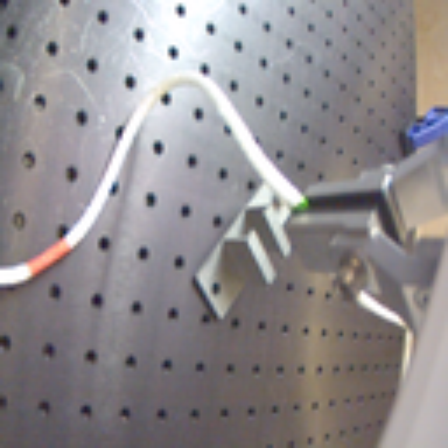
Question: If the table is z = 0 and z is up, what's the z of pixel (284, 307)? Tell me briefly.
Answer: Its height is 0.000 m.

